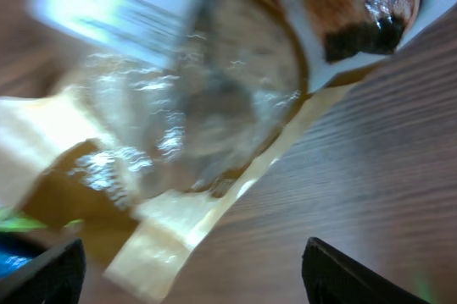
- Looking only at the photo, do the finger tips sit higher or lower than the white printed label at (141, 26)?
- The finger tips are lower in the photo.
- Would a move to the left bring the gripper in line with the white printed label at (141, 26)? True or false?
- True.
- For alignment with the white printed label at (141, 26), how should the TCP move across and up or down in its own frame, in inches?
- It's 1.0in left and 2.8in up.
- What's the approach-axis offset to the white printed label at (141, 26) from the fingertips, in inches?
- Estimated 3.1in.
